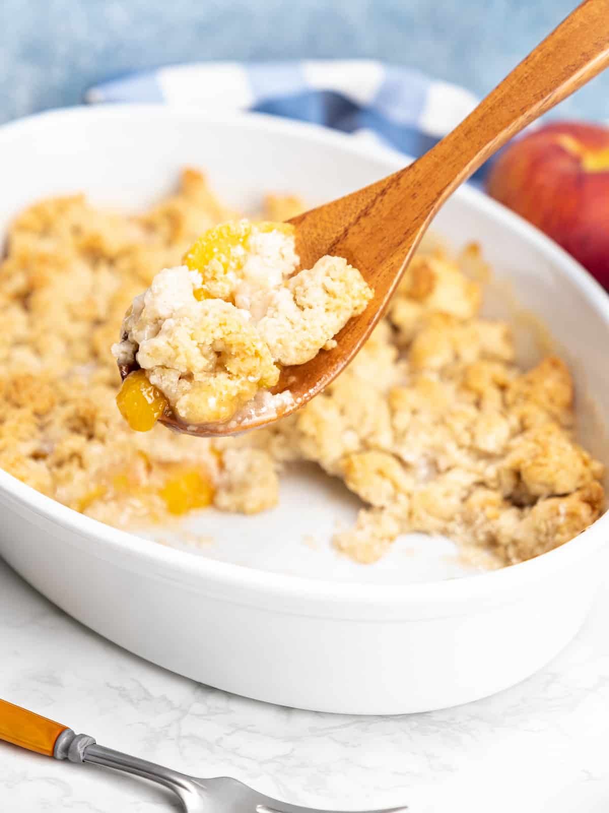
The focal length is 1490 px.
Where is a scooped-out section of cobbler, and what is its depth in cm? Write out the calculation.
Position in the image: (231, 327)
Endpoints: (120, 400), (341, 258)
Span in the image = √((341 - 120)² + (400 - 258)²) = 263 px
Physical span ≈ 8.2 cm
Distance = focal length · physical span / span in the image = 1490 · 8.2 / 263 = 46.5 cm
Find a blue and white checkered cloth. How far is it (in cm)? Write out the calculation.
Position in the image: (309, 95)
Endpoints: (92, 89), (472, 108)
Span in the image = √((472 - 92)² + (108 - 89)²) = 380 px
Physical span ≈ 18.5 cm
Distance = focal length · physical span / span in the image = 1490 · 18.5 / 380 = 72.5 cm
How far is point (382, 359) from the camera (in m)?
0.571
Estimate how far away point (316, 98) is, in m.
0.728
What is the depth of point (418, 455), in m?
0.533
